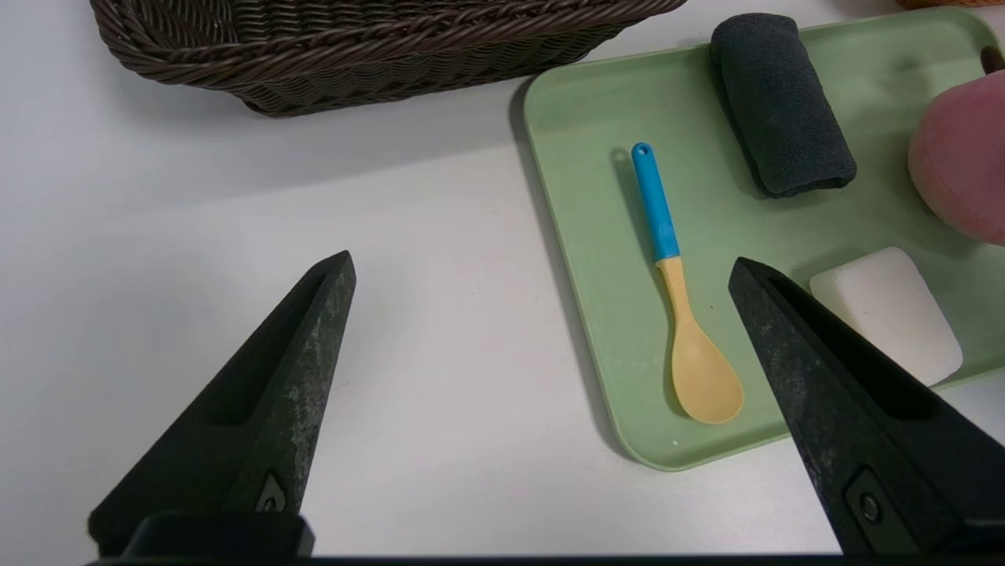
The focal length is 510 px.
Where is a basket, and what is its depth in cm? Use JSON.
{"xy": [305, 56], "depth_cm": 23.0}
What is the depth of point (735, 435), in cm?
30.6
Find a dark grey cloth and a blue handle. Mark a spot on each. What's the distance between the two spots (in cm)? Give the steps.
Dark grey cloth: pixel (790, 134), depth ≈ 31.3 cm
Blue handle: pixel (644, 158), depth ≈ 32.2 cm
Gap in the image plane ≈ 9.0 cm
Depth gap = 32.2 - 31.3 = 0.9 cm
Distance = √(gap in the image plane² + depth gap²) = √(9.0² + 0.9²) = 9.0 cm
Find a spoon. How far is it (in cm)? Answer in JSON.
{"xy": [707, 384], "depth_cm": 30.6}
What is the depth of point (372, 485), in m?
0.28
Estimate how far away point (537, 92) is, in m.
0.34
